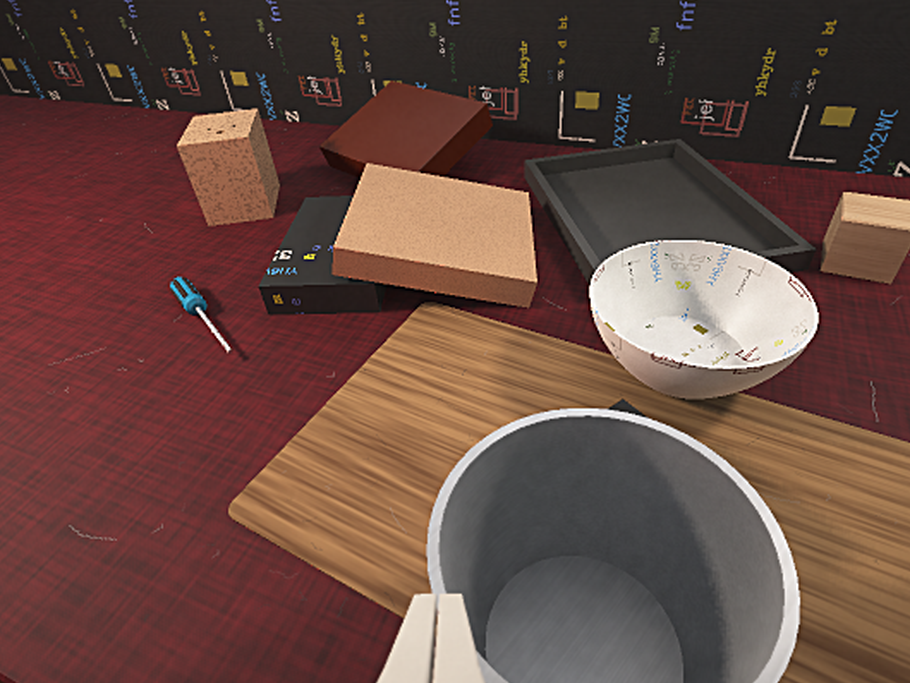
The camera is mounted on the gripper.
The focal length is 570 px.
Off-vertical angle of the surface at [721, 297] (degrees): 32
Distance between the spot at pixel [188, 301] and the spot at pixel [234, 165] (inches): 6
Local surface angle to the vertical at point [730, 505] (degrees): 1
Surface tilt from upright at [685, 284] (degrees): 30
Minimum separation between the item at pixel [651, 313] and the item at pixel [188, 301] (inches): 9
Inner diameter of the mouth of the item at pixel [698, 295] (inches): 5
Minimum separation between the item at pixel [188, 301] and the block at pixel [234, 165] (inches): 4
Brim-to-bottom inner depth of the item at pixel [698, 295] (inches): 2
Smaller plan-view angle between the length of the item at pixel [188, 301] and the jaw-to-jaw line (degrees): 52
